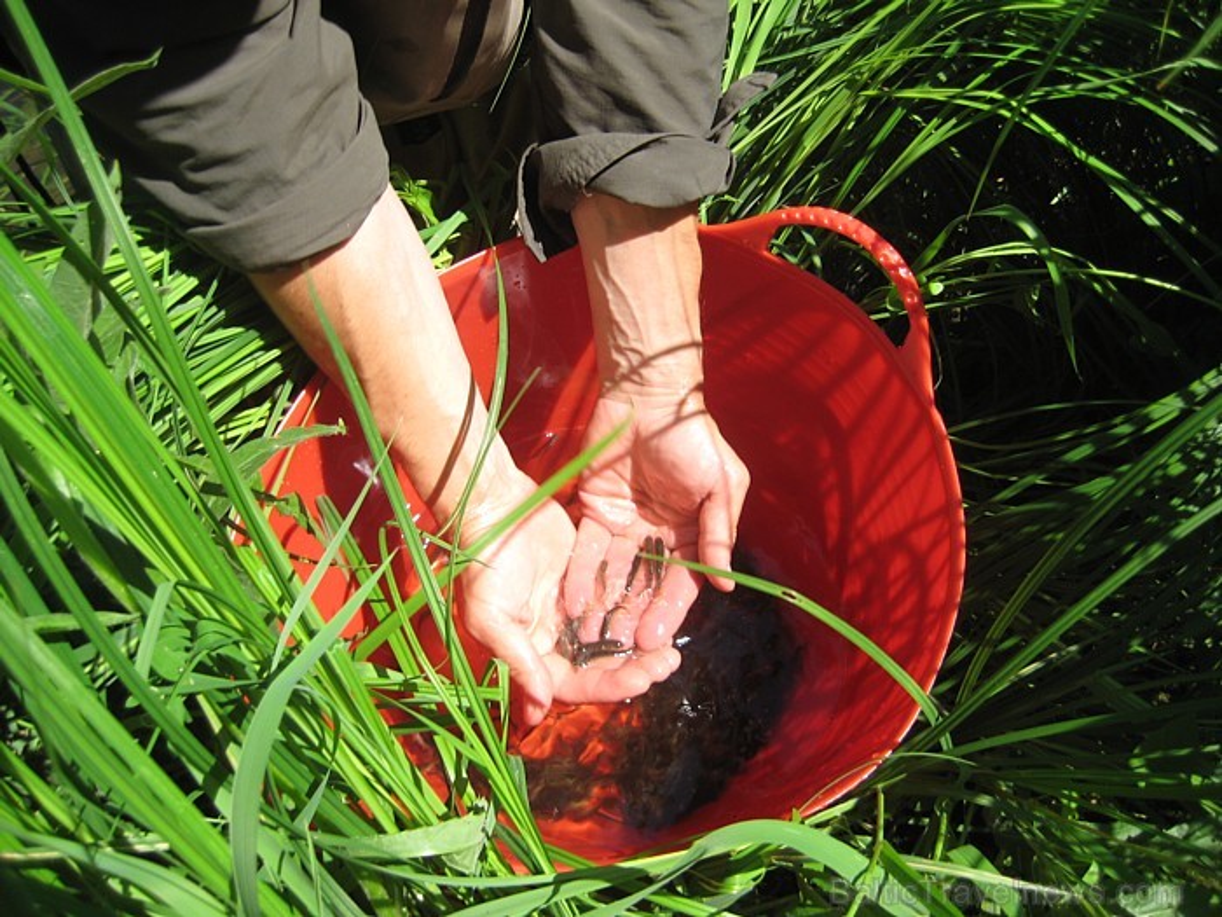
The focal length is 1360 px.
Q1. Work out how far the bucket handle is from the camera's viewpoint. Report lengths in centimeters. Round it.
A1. 79

